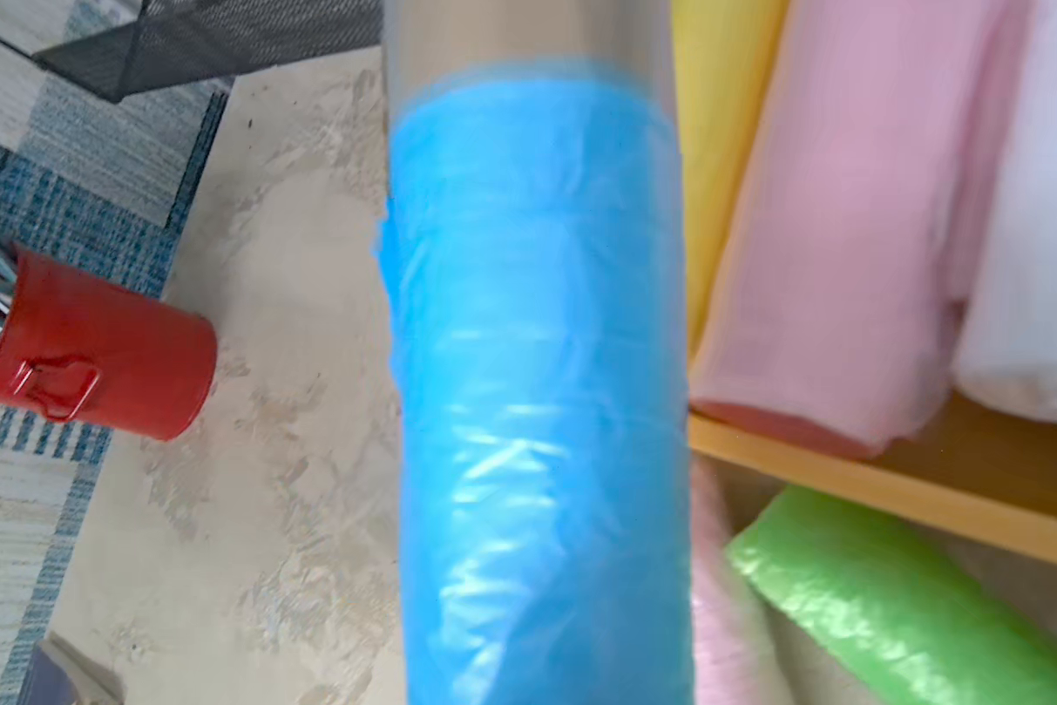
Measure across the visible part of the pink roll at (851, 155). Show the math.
Physical size ≈ 4.8 cm
Opposite edges: (759, 131), (958, 184)
Size in pixels = √((958 - 759)² + (184 - 131)²) = 206 px
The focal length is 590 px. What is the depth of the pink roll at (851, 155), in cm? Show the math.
Distance = focal length × physical size / size in pixels = 590 × 4.8 / 206 = 13.7 cm
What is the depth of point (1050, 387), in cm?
12.4
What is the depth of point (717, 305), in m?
0.150
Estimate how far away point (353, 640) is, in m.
0.304
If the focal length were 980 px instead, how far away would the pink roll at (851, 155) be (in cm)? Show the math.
Distance = focal length × physical size / size in pixels = 980 × 4.8 / 206 = 22.8 cm
